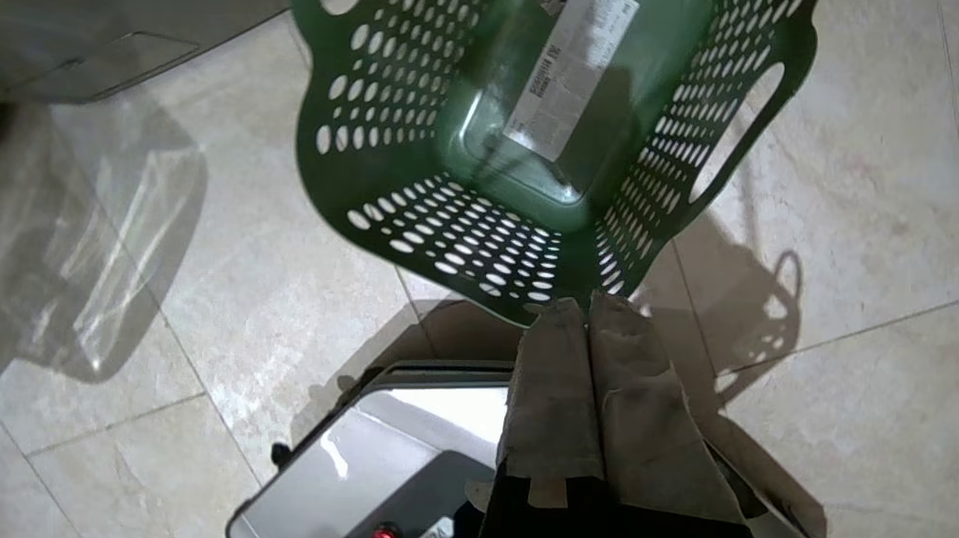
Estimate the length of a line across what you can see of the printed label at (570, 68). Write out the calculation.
True span ≈ 7.4 cm
Edge pixels: (541, 53), (598, 83)
Span in pixels = √((598 - 541)² + (83 - 53)²) = 64 px
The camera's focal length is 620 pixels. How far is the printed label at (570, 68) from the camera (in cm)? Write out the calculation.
Depth = focal length · true span / span in pixels = 620 · 7.4 / 64 = 71.7 cm
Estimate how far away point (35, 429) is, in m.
0.921
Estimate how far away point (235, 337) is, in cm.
84.7
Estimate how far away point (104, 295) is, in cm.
84.3
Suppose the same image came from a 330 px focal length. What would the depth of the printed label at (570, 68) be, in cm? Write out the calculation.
Depth = focal length · true span / span in pixels = 330 · 7.4 / 64 = 38.2 cm
